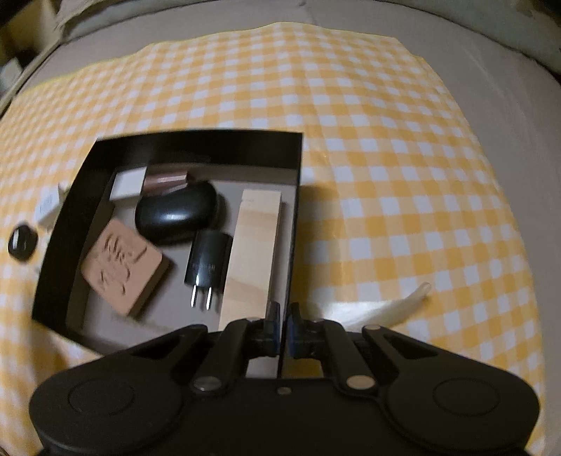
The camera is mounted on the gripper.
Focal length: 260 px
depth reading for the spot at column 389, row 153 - 25.1 centimeters
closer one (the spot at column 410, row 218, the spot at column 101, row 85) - the spot at column 410, row 218
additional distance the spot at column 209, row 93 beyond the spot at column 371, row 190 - 5.6 centimeters
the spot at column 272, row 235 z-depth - 19.7 centimeters
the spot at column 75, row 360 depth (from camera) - 16.8 centimeters
